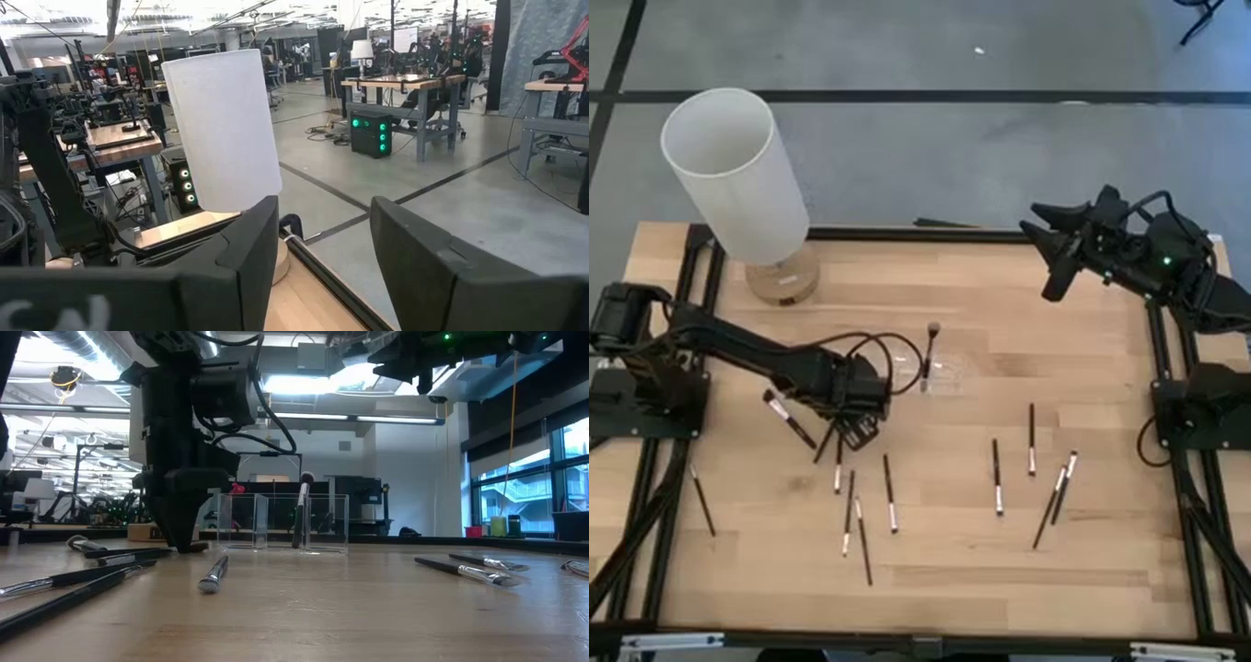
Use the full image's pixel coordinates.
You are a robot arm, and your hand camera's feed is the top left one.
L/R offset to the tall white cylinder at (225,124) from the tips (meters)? 0.120 metres to the left
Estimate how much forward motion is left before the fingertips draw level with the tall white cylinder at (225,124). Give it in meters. 0.368 metres
